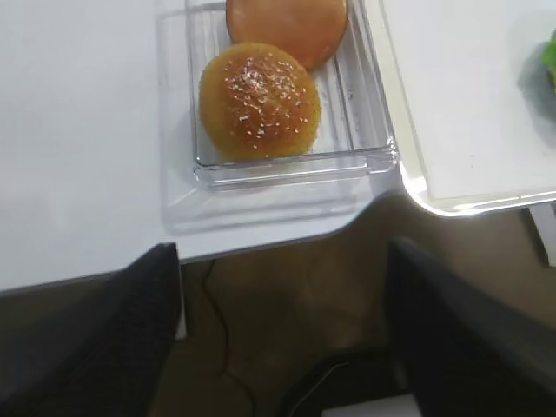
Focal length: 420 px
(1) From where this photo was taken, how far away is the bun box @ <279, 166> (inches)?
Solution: Approx. 11.0 in
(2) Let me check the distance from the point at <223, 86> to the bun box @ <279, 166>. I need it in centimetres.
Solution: Approx. 6.5 cm
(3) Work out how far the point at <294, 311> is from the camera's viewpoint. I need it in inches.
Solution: Approx. 41.2 in
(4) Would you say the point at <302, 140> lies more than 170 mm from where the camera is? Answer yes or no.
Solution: Yes
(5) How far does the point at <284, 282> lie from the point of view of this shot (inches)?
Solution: Approx. 42.1 in
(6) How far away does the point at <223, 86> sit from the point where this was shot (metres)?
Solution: Approx. 0.283 m
